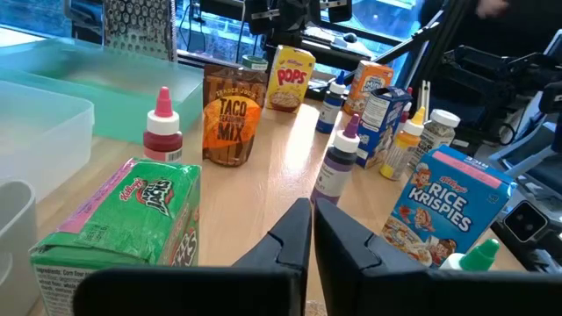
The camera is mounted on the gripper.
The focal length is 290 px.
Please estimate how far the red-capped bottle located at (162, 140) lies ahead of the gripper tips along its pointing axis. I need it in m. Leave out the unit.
0.150
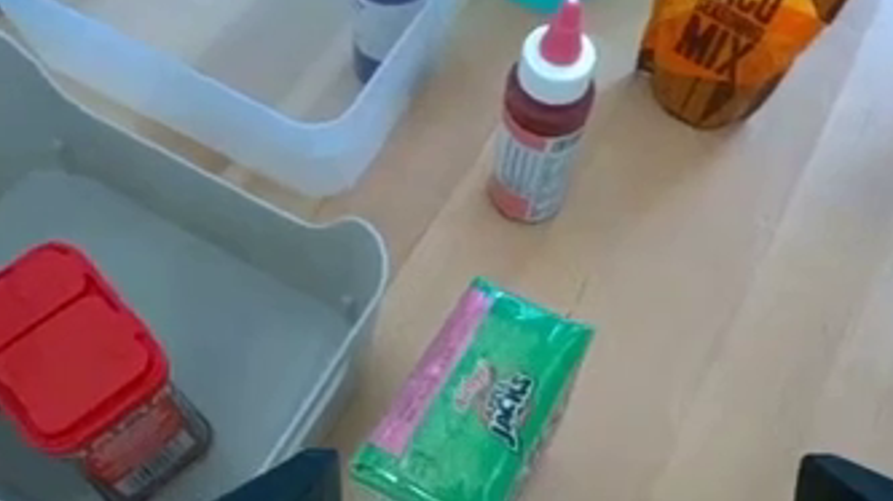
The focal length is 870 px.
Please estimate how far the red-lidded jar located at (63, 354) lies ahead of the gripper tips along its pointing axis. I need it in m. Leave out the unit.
0.151
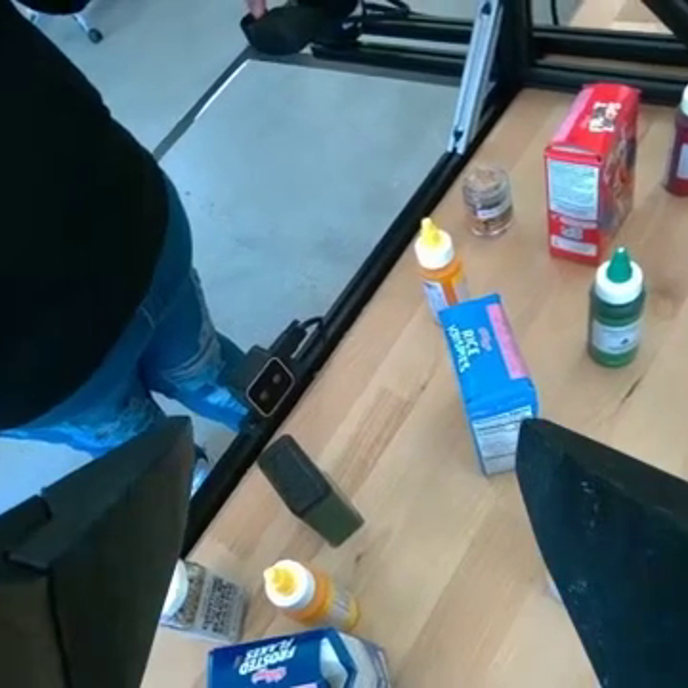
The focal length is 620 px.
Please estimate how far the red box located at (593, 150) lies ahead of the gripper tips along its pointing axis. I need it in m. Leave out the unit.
0.349
